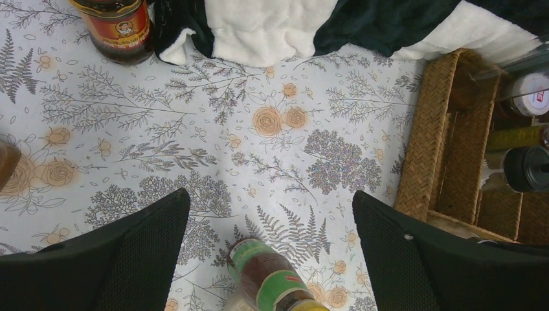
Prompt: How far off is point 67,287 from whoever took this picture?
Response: 6.1 centimetres

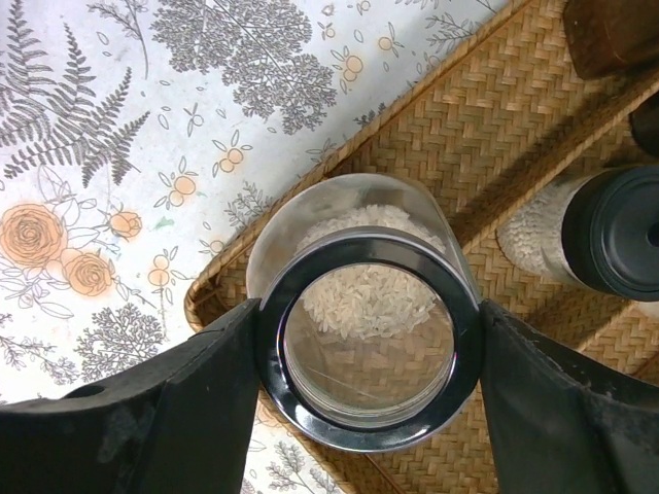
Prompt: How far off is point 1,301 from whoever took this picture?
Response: 29.5 centimetres

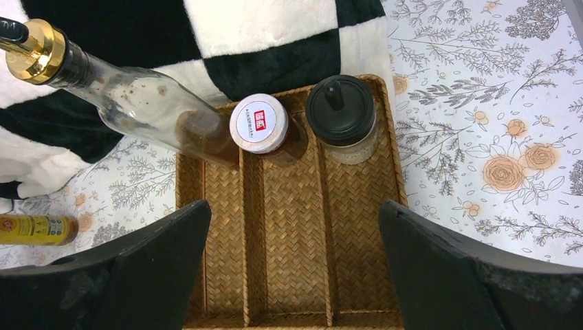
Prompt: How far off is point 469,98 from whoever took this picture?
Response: 35.2 centimetres

